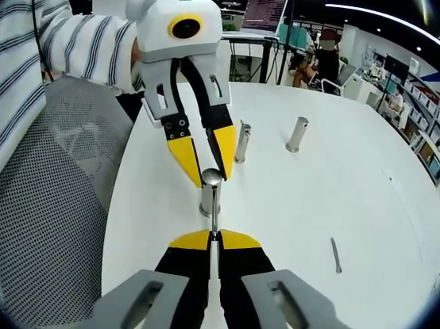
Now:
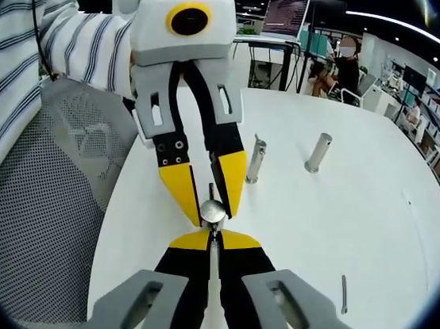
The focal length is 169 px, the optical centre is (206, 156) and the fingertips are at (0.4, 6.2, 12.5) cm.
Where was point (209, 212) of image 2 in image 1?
[209, 178]
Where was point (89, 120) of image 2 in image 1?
[85, 119]
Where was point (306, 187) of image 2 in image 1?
[288, 164]
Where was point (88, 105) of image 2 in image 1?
[84, 104]
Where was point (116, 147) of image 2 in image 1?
[111, 144]
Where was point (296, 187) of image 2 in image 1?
[279, 164]
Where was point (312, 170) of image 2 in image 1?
[293, 150]
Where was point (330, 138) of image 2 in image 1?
[306, 121]
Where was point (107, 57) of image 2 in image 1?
[108, 54]
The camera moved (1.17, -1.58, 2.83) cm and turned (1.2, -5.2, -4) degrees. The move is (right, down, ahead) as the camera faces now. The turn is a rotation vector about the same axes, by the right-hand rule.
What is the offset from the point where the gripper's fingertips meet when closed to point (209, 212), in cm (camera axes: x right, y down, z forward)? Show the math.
Same point in image 1: (209, 178)
Lens distortion: too large to triangulate
Estimated depth: about 11.4 cm
Right of the camera: about 0.3 cm
Down from the camera: about 3.9 cm
Offset = (right, down, depth) - fingertips = (0.3, 3.9, 11.4) - (0.4, 6.2, 12.5) = (-0.1, -2.3, -1.1) cm
Between the fingers? no
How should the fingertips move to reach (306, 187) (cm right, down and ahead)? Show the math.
Same point in image 1: (288, 164)
Lens distortion: too large to triangulate
Estimated depth: about 20.7 cm
Right of the camera: about 14.2 cm
Down from the camera: about 4.4 cm
Offset = (right, down, depth) - fingertips = (14.2, 4.4, 20.7) - (0.4, 6.2, 12.5) = (13.8, -1.8, 8.2) cm
Between the fingers? no
